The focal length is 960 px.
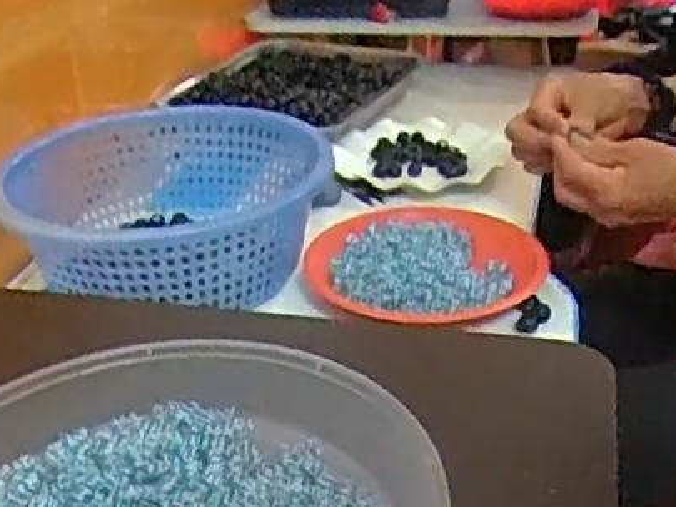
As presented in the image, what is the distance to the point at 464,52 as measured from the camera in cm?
179.3

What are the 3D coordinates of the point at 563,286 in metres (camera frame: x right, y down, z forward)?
(0.183, 0.027, 0.784)

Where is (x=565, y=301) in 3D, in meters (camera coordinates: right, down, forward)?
(0.183, 0.038, 0.778)

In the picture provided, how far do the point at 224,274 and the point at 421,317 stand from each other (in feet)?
0.508

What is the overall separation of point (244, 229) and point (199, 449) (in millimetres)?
283

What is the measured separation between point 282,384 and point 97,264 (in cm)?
29.4

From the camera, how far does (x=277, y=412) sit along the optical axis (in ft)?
1.563

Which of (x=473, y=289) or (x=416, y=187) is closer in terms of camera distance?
(x=473, y=289)

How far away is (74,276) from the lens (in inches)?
29.22

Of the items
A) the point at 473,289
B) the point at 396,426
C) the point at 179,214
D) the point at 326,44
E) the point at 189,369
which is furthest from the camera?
the point at 326,44

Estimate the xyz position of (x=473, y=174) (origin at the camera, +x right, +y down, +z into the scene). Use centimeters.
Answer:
(14.5, -8.5, 102.9)

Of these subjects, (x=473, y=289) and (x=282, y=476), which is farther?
(x=473, y=289)

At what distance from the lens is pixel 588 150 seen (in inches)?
31.13

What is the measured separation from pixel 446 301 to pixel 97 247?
26.7cm

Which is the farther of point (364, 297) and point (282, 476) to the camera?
point (364, 297)

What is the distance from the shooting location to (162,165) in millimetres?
959

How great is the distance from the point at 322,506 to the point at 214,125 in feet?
1.984

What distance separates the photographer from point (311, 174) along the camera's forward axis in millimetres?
923

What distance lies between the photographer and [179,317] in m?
0.573

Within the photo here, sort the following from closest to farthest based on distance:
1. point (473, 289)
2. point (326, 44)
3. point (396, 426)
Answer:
point (396, 426), point (473, 289), point (326, 44)

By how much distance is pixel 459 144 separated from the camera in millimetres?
1072

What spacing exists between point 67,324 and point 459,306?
0.968 feet

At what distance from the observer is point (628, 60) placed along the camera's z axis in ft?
6.948
